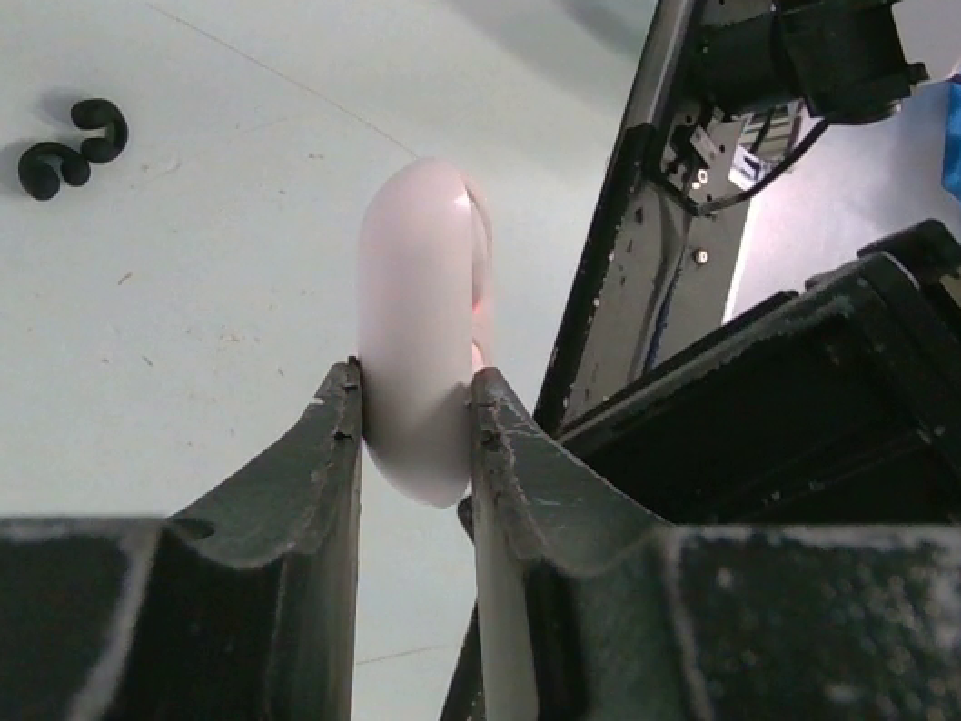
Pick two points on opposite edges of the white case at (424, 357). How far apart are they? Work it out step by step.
Physical span ≈ 6.3 cm
Edges: (424, 160), (424, 503)
Span in the image = 503 − 160 = 343 px
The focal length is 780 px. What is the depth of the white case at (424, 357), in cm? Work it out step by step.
Distance = focal length × physical span ÷ span in the image = 780 × 6.3 ÷ 343 = 14.3 cm
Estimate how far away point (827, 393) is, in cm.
12.3
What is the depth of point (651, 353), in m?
0.518
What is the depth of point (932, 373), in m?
0.113
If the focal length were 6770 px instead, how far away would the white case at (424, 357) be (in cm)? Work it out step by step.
Distance = focal length × physical span ÷ span in the image = 6770 × 6.3 ÷ 343 = 124.3 cm
